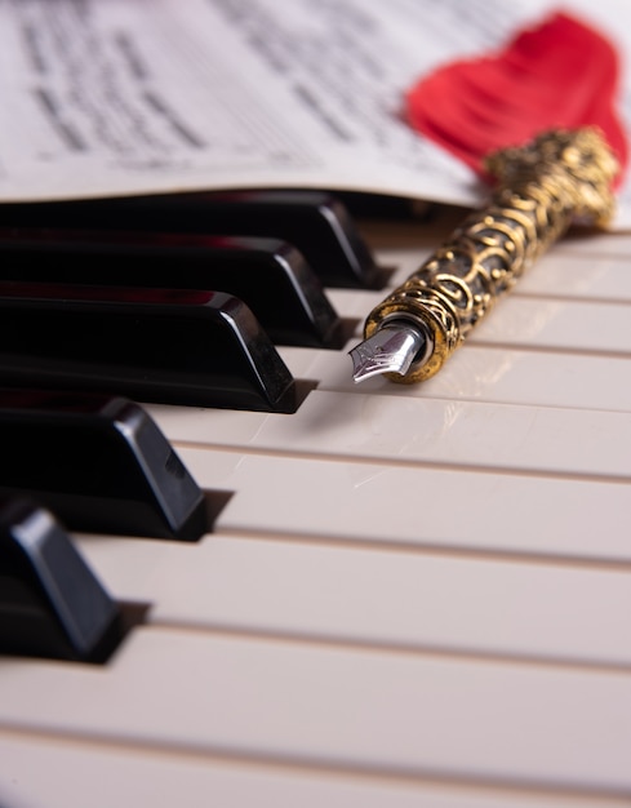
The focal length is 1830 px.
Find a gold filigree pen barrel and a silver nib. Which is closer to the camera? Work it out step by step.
Gold filigree pen barrel: pixel (488, 252), depth ≈ 31.7 cm
Silver nib: pixel (387, 350), depth ≈ 28.5 cm
Comparison: 28.5 < 31.7
Closer to the camera: silver nib
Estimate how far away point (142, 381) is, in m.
0.291
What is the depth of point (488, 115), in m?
0.413
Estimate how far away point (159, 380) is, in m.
0.291
